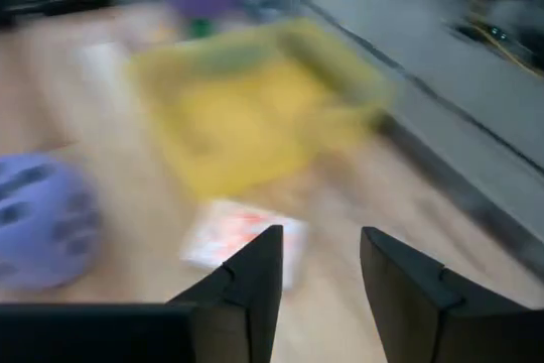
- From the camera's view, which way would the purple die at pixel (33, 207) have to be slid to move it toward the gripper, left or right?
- Right.
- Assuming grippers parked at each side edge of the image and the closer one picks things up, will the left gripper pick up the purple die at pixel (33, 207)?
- Yes.
